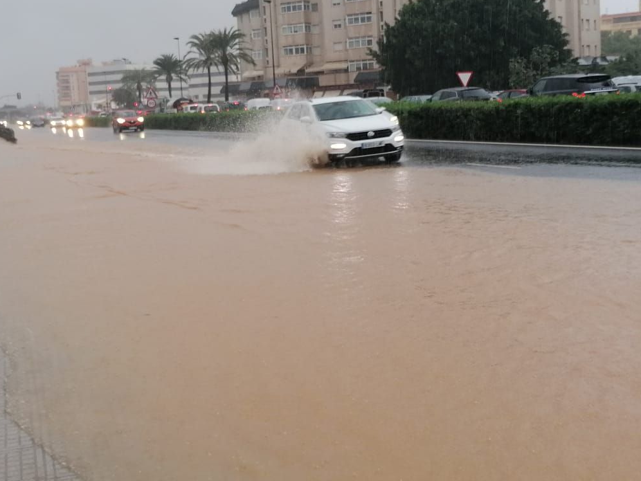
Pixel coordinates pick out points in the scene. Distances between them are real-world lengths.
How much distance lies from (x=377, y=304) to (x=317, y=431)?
8.85 feet

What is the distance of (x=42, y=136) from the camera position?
6978 cm

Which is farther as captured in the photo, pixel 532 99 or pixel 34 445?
pixel 532 99

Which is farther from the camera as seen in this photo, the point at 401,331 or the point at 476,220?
the point at 476,220

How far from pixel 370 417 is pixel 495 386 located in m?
0.81

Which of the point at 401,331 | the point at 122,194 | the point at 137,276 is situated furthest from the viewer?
the point at 122,194

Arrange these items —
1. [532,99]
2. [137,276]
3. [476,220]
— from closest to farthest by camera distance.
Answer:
[137,276] < [476,220] < [532,99]

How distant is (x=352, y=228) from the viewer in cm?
1142

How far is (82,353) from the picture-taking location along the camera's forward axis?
6.45 metres

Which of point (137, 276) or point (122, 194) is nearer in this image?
point (137, 276)

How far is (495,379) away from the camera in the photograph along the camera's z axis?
17.9 ft

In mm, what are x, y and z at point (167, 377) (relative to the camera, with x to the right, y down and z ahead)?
(-905, 809, 5785)

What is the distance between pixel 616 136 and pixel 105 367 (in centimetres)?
1957

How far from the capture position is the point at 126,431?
4867 mm

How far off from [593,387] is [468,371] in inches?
28.1

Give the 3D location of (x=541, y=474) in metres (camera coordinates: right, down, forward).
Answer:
(0.92, 0.97, 4.14)

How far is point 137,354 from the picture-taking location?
6.34 metres

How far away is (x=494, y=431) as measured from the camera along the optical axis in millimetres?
4659

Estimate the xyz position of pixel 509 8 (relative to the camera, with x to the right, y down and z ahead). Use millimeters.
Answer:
(12047, -14826, 61816)

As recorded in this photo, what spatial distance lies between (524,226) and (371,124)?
403 inches

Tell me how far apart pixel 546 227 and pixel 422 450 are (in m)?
6.74

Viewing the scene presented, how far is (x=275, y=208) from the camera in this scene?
45.5ft

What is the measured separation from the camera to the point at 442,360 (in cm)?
585
